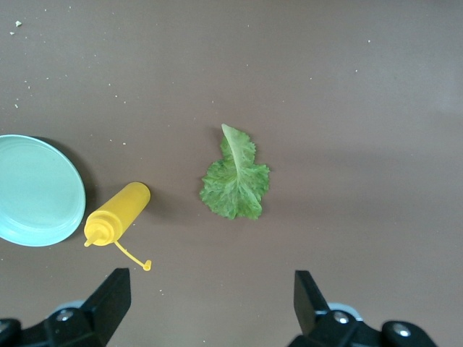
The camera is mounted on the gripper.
Would you need to slide right to line up with the yellow squeeze bottle? Answer yes or no.
Answer: No
The green lettuce leaf is on the left or the right of the end effector?
Answer: right
Robot self-check: advance 20 cm in gripper direction; still short of the green lettuce leaf? Answer yes or no.
Answer: Yes
Robot, how far up or down in your own frame do you need to shift to line up with the green lettuce leaf (centimeters)? Leave out the unit. Use signs: + is down.
Answer: -1.4
What forward distance along the gripper's pointing direction separates the fingertips from the yellow squeeze bottle (centimeters)? Leave out the unit.
Answer: 18.5
